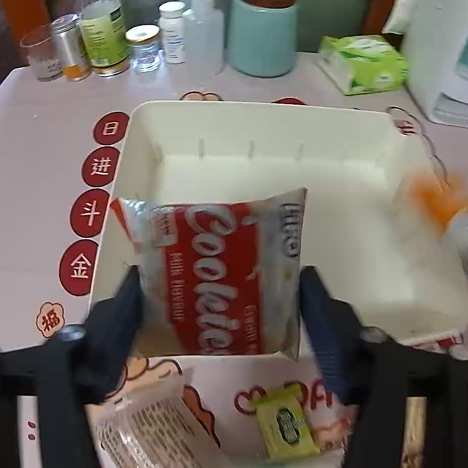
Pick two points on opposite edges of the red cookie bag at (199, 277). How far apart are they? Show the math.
Actual size ≈ 5.5 cm
Edge pixels: (142, 280), (298, 272)
Size in pixels = sqrt((298 - 142)^2 + (280 - 272)^2) = 156 px
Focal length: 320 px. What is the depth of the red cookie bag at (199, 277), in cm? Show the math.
Depth = focal length * actual size / size in pixels = 320 * 5.5 / 156 = 11.3 cm
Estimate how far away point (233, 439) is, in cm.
22.2
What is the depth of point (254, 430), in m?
0.23
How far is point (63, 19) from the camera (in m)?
0.41
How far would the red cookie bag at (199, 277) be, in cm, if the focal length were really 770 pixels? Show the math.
Depth = focal length * actual size / size in pixels = 770 * 5.5 / 156 = 27.1 cm
